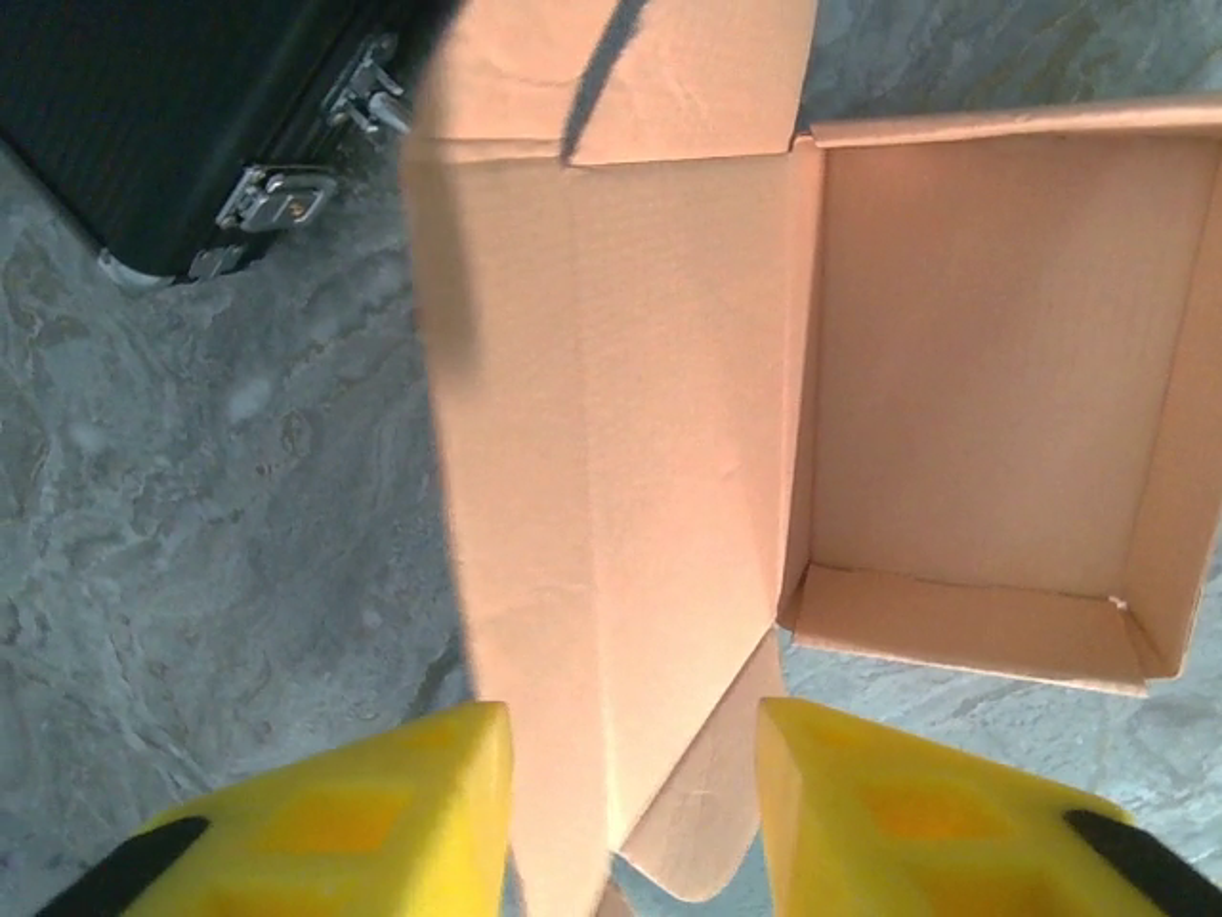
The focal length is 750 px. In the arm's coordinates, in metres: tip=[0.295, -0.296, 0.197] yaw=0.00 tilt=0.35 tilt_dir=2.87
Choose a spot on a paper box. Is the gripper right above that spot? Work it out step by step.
Paper box: pixel (867, 383)
Going straight down, the gripper lands at: (794, 416)
Gap right in the picture ≈ 0.019 m
Gap up in the picture ≈ 0.004 m
Picture right, in the arm's axes = (cos(yaw), sin(yaw)) = (cos(0.00), sin(0.00)) = (1.000, 0.000)
Picture up, in the arm's axes = (-sin(yaw), cos(yaw)) = (0.000, 1.000)
Move = gap right * picture right + gap up * picture up = 0.019 * (1.000, 0.000) + 0.004 * (0.000, 1.000) = (0.019, 0.004) m
Target = tip + move = (0.295, -0.296) + (0.019, 0.004) = (0.314, -0.292) m
Length of the move = sqrt(0.019^2 + 0.004^2) = 0.019 m
Lined up (within 0.02 m)? 0.019 < 0.02, so yes
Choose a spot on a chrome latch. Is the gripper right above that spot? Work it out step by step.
Chrome latch: pixel (273, 199)
Going straight down, the gripper lands at: (794, 416)
Gap right in the picture ≈ -0.166 m
Gap up in the picture ≈ 0.062 m
Picture right, in the arm's axes = (cos(yaw), sin(yaw)) = (cos(0.00), sin(0.00)) = (1.000, 0.000)
Picture up, in the arm's axes = (-sin(yaw), cos(yaw)) = (0.000, 1.000)
Move = gap right * picture right + gap up * picture up = -0.166 * (1.000, 0.000) + 0.062 * (0.000, 1.000) = (-0.166, 0.062) m
Target = tip + move = (0.295, -0.296) + (-0.166, 0.062) = (0.129, -0.234) m
Length of the move = sqrt((-0.166)^2 + 0.062^2) = 0.177 m
Lined up (within 0.02 m)? 0.177 >= 0.02, so no
